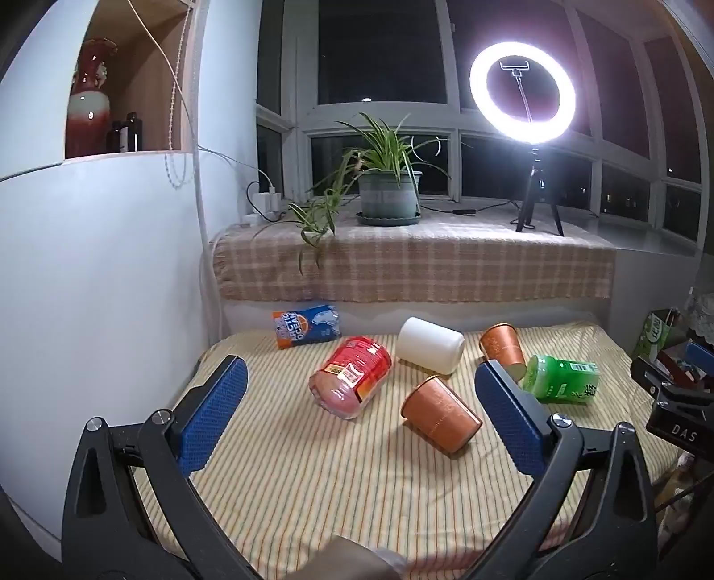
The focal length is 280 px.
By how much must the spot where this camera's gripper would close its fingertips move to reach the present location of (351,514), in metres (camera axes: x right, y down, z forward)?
(-0.007, 0.195, 0.070)

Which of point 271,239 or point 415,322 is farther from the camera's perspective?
point 271,239

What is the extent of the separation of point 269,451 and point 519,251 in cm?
52.3

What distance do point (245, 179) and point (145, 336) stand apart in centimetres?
48.2

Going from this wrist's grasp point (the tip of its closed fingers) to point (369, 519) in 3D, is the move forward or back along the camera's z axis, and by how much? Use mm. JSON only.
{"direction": "forward", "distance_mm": 63}

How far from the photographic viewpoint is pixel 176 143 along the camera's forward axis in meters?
0.39

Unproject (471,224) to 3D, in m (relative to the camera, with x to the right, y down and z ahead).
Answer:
(0.250, -0.129, 0.568)

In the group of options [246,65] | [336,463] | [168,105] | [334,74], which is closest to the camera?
[336,463]

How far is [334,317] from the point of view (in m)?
0.50

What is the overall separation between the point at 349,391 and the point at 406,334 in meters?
0.14

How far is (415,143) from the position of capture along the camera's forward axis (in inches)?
42.40

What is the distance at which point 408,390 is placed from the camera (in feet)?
1.23

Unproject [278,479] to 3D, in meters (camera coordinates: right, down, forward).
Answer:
(-0.088, 0.218, 0.238)

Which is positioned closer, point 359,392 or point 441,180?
point 359,392

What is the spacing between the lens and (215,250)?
0.51 metres

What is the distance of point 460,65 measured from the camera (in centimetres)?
87.7

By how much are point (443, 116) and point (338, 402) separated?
1144 millimetres

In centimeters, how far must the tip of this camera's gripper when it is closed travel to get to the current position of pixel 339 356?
22.2

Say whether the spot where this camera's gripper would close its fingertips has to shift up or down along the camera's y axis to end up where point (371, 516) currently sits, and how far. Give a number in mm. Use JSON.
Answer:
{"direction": "down", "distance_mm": 195}

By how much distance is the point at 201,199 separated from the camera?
18.60 inches

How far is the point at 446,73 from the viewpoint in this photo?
900 millimetres

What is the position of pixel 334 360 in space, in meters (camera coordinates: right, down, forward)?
(-0.031, 0.098, 0.336)

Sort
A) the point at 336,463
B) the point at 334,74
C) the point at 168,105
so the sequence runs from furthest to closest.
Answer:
1. the point at 334,74
2. the point at 168,105
3. the point at 336,463

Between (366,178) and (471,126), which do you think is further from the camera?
(471,126)

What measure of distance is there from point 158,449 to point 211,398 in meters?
0.03

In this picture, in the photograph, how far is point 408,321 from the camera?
42.3cm

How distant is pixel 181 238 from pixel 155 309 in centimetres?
14.3
